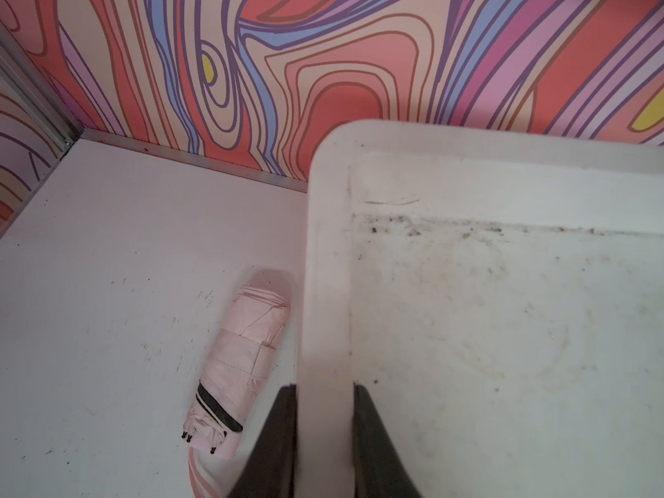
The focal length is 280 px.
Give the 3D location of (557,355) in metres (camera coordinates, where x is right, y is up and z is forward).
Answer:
(0.093, -0.041, 0.121)

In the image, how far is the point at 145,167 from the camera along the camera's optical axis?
40.7cm

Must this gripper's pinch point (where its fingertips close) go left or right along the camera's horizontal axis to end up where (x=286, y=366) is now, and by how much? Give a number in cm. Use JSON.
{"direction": "left", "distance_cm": 4.9}

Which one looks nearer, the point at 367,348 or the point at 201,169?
the point at 367,348

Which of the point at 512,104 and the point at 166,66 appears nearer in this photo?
the point at 512,104

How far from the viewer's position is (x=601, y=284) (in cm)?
13.6

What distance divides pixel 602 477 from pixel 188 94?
1.551 ft

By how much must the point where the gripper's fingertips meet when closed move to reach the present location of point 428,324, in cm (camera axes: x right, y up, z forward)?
(4.3, 2.0, 2.0)

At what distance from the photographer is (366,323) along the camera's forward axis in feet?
0.367

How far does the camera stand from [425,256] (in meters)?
0.129

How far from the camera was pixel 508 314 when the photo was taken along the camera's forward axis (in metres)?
0.124

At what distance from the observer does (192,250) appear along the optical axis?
1.196 feet

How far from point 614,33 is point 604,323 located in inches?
10.52

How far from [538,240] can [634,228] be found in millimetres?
53

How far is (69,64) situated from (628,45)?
0.621 metres

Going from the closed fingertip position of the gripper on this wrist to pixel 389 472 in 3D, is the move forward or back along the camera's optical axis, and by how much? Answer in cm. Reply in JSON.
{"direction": "back", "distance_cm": 3.5}

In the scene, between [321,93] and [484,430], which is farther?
[321,93]

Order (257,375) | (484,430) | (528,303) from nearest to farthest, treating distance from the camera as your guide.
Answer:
1. (484,430)
2. (528,303)
3. (257,375)

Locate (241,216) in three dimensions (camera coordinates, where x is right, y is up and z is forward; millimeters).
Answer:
(-131, 44, 396)

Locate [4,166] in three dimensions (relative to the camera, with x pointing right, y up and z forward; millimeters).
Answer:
(-469, 110, 374)

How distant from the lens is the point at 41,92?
37.5cm

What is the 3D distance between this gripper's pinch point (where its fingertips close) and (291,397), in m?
0.015

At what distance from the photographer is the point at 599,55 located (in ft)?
0.862

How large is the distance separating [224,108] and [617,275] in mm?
413

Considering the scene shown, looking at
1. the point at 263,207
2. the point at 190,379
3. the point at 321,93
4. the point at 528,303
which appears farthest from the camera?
the point at 263,207

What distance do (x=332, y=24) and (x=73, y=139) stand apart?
0.455 m

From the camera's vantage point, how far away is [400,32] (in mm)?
271
